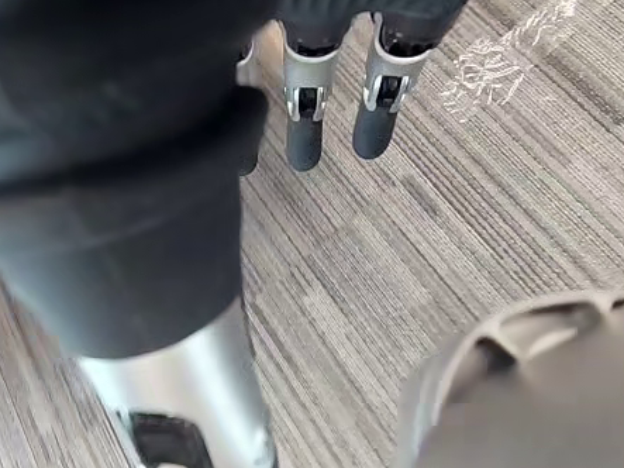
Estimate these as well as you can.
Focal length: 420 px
I need to know which is nearer the camera, the spot at x=341, y=90 or the spot at x=596, y=258.
the spot at x=596, y=258

For this image, is the spot at x=265, y=440 less than 0.044 meters away from the camera? Write 1 for yes and 0 for no.
0

Estimate the distance between the camera and the spot at x=479, y=148. Give it in m.
about 0.557 meters

how far is it the spot at x=486, y=460 to the spot at x=475, y=9
Give it in m.
about 0.589 meters

Depth-wise, which is further back, the spot at x=475, y=9 or the spot at x=486, y=460?
the spot at x=475, y=9

